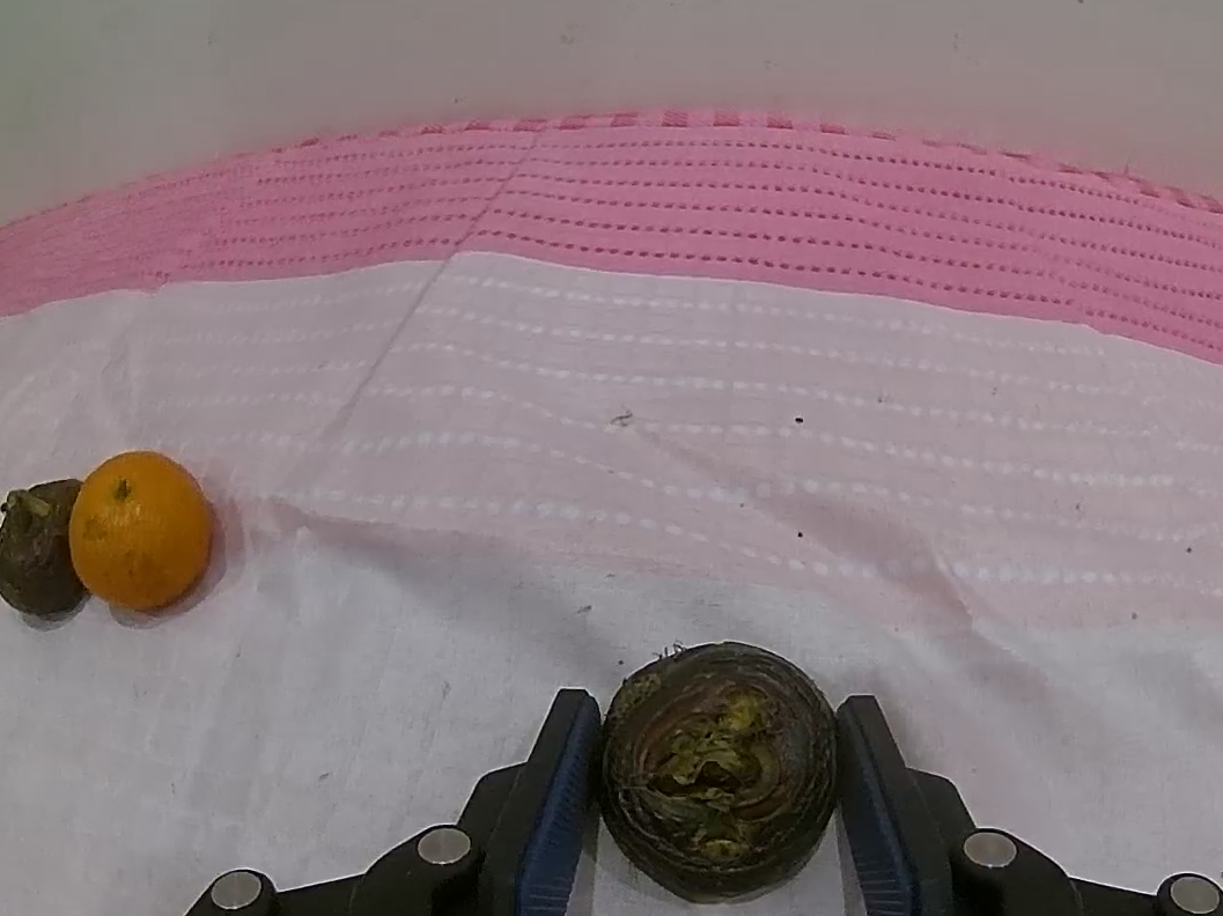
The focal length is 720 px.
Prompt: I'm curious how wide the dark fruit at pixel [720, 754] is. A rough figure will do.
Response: 4 cm

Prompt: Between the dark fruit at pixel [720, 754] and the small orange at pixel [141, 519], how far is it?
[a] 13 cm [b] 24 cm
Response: a

